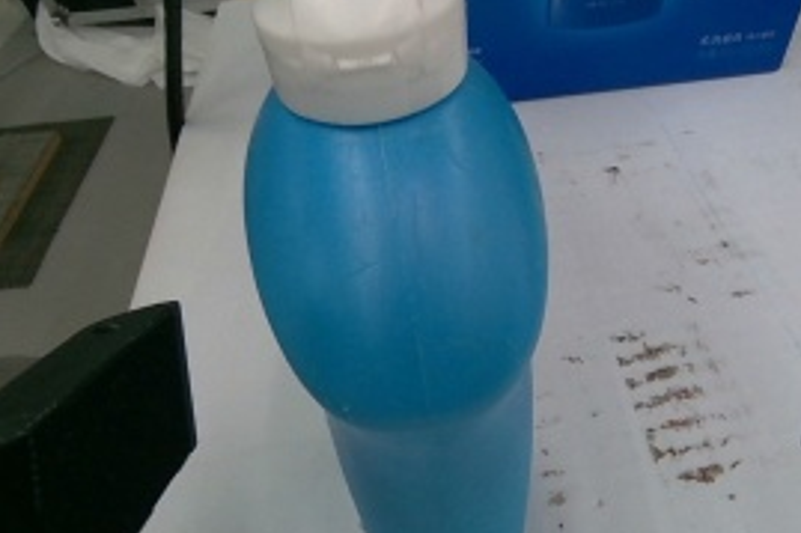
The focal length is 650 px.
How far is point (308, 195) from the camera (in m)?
0.098
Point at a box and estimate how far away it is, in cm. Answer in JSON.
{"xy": [605, 10], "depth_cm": 37.1}
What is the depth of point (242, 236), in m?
0.348
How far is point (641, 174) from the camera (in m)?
0.356
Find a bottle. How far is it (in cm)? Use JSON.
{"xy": [397, 230], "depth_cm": 9.5}
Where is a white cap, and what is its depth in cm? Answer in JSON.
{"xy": [361, 25], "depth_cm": 8.8}
